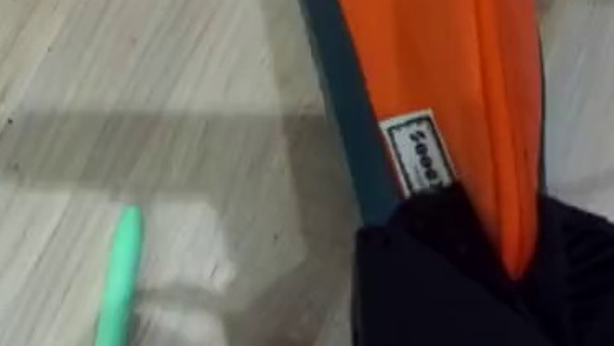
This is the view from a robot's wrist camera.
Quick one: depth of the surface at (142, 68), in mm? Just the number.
231
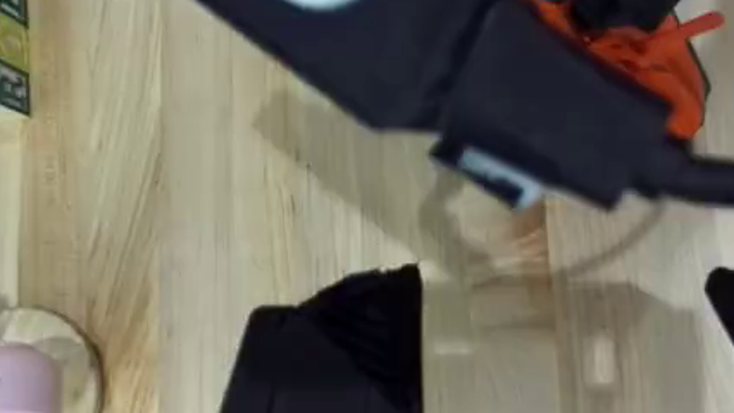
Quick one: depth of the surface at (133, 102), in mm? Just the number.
408
